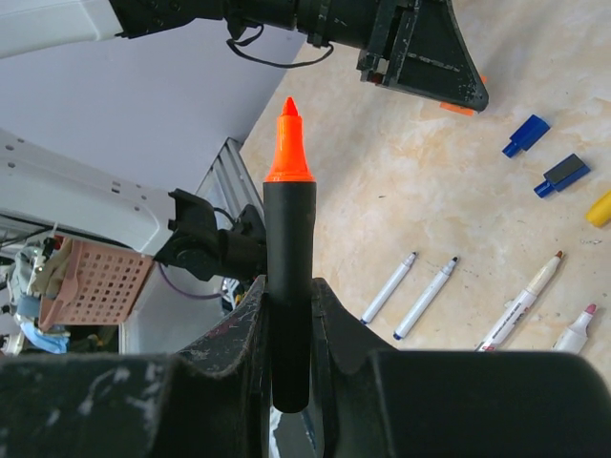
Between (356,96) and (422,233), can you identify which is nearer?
(422,233)

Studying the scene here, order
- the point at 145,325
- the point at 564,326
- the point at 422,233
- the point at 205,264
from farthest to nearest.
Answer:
the point at 145,325 → the point at 205,264 → the point at 422,233 → the point at 564,326

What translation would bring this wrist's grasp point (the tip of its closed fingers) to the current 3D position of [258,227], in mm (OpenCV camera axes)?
(-65, -27, 399)

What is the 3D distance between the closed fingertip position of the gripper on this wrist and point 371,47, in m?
0.185

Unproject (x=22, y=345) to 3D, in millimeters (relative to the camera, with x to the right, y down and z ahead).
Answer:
(-1777, 714, 2321)

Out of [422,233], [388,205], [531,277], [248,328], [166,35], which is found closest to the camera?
[248,328]

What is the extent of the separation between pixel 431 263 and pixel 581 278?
10.9 centimetres

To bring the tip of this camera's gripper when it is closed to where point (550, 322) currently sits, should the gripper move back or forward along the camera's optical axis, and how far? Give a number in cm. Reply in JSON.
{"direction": "forward", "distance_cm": 9.3}

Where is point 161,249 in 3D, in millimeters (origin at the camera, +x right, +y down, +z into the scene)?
(-158, 19, 412)

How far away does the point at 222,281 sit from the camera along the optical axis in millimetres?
587

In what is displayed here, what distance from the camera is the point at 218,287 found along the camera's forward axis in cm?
60.3

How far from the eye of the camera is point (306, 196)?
0.111m

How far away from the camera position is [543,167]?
270mm

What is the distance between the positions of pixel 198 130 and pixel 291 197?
0.657 meters

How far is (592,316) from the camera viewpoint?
22.6 centimetres

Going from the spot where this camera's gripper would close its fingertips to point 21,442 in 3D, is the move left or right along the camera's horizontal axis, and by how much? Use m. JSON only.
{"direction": "left", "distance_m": 0.019}

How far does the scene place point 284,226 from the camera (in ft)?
0.362

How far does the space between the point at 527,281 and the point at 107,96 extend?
657 millimetres

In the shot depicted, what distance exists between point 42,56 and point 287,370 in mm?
658

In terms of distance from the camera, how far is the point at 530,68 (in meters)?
0.297

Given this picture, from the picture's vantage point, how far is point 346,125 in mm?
462

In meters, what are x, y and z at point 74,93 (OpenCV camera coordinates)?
(-0.373, -0.224, 0.598)

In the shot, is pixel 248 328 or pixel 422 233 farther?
pixel 422 233

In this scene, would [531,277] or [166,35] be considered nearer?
[531,277]

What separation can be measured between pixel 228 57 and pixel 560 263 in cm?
59.5

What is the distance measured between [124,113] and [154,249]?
1.172 feet

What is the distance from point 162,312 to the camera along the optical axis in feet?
2.487
